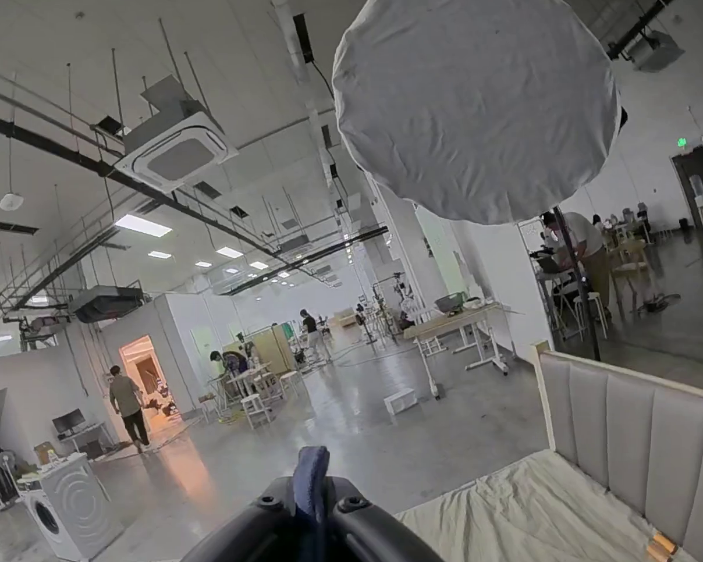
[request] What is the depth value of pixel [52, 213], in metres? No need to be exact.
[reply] approx. 4.74 metres
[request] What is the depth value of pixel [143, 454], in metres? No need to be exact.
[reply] approx. 4.66 metres
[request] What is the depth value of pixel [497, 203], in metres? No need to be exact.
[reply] approx. 1.03 metres
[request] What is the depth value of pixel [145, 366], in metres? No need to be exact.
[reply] approx. 6.49 metres
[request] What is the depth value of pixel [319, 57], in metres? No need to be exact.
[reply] approx. 4.79 metres
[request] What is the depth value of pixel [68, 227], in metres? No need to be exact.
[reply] approx. 5.39 metres
